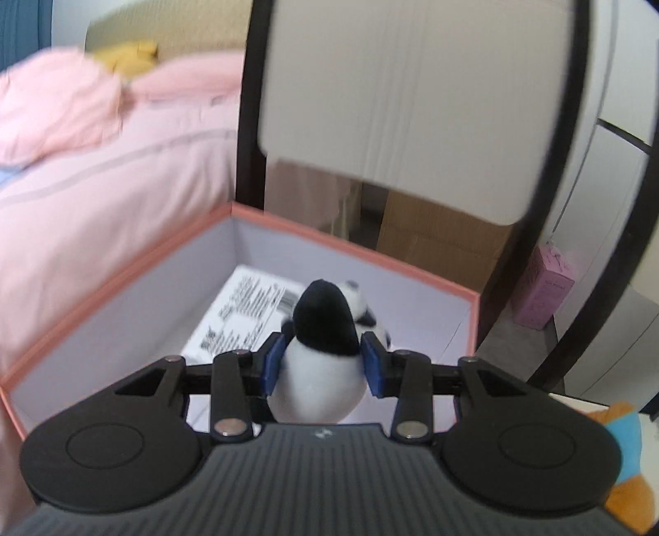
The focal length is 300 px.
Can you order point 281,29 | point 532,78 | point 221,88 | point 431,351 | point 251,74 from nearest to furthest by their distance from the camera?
point 532,78, point 281,29, point 251,74, point 431,351, point 221,88

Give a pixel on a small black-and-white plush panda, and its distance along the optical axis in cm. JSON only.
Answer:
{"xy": [322, 330], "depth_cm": 12.5}

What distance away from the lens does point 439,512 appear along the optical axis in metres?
0.03

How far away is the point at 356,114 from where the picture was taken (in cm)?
26.9

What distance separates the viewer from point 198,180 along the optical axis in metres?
0.33

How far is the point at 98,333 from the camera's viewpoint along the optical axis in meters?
0.21

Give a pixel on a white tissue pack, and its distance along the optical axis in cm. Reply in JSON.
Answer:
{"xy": [247, 314], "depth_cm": 29.2}

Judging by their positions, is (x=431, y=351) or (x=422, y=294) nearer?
(x=422, y=294)

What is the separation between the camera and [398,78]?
23.5 centimetres

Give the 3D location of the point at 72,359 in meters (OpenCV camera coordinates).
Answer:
(-0.212, 0.079, 0.190)

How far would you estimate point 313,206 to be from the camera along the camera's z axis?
58.4 cm

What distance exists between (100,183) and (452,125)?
376mm

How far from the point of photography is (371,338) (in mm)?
125

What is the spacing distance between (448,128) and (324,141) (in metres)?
0.12

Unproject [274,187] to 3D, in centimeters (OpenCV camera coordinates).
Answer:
(-7.2, -12.0, 45.4)

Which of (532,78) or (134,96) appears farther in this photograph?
(134,96)

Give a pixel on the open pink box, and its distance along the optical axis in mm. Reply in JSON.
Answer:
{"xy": [123, 285], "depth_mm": 238}

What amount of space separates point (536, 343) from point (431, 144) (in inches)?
38.00

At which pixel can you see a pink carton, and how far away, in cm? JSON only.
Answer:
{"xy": [544, 292], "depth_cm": 82.0}

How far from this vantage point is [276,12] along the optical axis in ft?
0.78

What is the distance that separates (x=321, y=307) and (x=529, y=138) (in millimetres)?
239
